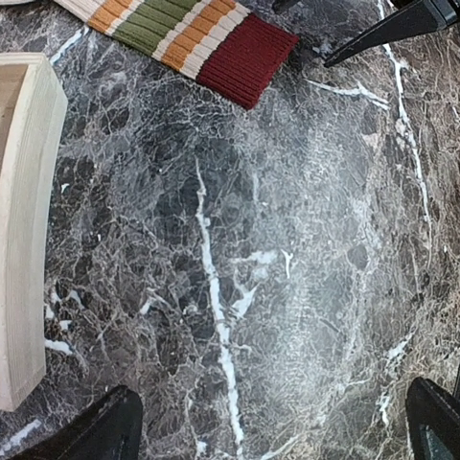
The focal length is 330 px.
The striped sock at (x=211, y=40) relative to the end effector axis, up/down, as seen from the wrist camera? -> up: 0.123 m
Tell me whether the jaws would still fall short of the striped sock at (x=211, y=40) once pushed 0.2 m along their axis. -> no
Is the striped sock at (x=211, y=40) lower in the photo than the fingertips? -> no
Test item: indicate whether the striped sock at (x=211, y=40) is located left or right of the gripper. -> left
